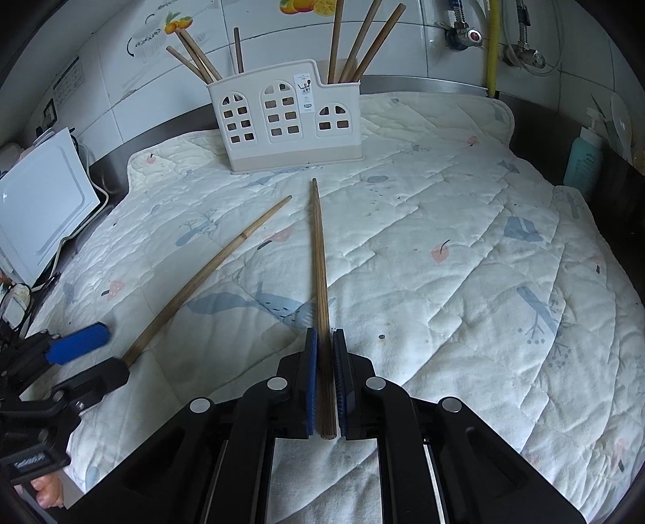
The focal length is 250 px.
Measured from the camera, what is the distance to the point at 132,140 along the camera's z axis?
37.6 cm

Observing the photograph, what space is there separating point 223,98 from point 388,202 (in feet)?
0.806

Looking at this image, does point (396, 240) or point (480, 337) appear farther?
point (396, 240)

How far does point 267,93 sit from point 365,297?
262 mm

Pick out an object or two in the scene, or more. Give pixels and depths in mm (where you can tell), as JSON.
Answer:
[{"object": "white appliance", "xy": [36, 206]}, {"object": "quilted mat", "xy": [464, 250], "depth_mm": 159}, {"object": "white house-shaped utensil holder", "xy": [288, 117], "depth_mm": 258}, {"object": "yellow pipe", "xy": [492, 48]}, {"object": "teal bottle", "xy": [585, 161]}]

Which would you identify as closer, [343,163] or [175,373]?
[175,373]

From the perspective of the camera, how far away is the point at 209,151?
388 millimetres

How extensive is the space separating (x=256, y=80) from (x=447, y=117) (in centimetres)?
30.1

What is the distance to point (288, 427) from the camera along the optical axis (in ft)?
0.215

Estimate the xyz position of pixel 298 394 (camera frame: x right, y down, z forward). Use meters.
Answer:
(-0.008, 0.040, 0.076)

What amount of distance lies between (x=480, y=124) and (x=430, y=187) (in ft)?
0.812

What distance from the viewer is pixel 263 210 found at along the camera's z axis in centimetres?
23.2

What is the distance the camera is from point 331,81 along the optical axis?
227 millimetres

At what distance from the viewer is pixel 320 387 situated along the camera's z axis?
0.108 meters

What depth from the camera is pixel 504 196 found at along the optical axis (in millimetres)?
206

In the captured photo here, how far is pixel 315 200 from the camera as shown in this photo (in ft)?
0.742

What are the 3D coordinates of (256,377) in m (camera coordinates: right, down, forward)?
(-0.034, 0.053, 0.117)

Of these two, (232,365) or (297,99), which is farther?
(297,99)
